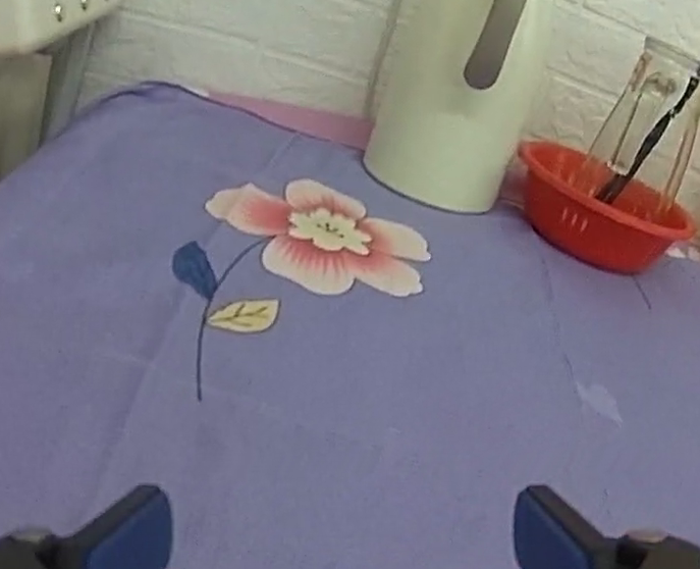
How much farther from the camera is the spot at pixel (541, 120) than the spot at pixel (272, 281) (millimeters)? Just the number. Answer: 322
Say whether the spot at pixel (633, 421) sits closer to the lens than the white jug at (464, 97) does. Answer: yes
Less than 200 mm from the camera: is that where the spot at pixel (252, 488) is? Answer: no
